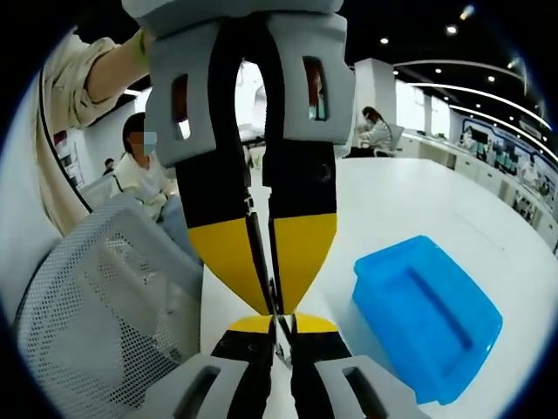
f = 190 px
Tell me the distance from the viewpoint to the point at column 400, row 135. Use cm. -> 163.0
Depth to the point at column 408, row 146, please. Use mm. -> 2316
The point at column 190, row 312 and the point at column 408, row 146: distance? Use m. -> 3.372
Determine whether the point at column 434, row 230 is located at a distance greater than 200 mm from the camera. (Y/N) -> Y
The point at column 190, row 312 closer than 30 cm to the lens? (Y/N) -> Y
